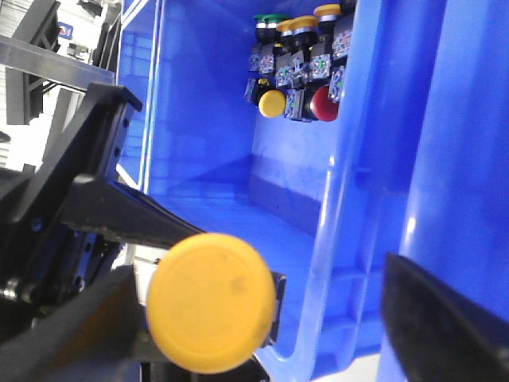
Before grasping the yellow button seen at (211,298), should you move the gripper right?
no
